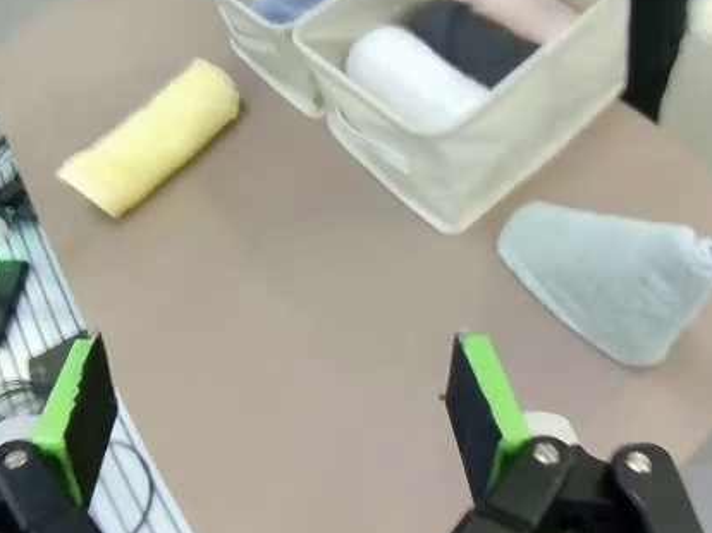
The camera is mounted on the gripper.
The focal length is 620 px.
**Question:** With the gripper opened to 0.2 meters, will the yellow roll at (119, 171) fit between the fingers?
**Answer:** Yes.

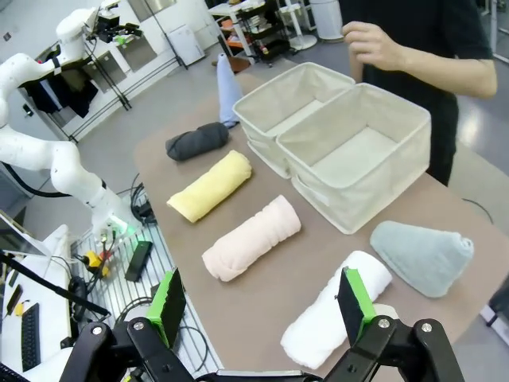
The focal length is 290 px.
**Question:** With the gripper opened to 0.1 meters, will the pink roll at (237, 250) fit between the fingers?
**Answer:** Yes.

